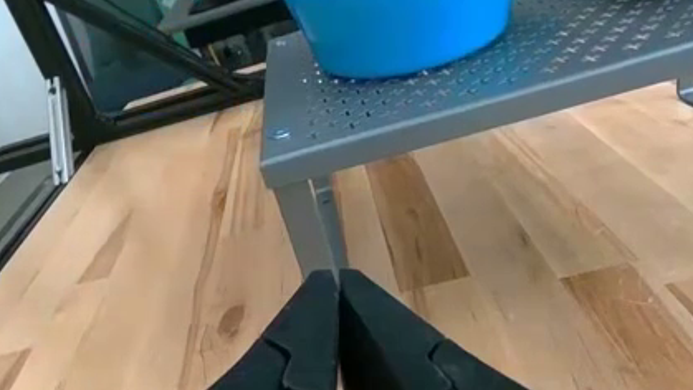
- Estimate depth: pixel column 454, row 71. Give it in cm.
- 24.9 cm or so.
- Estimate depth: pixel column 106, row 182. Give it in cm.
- 61.5 cm or so.
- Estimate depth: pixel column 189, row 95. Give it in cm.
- 77.4 cm or so.
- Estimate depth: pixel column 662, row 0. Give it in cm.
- 26.3 cm or so.
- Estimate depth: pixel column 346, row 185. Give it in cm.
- 47.1 cm or so.
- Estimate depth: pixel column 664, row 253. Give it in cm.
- 31.8 cm or so.
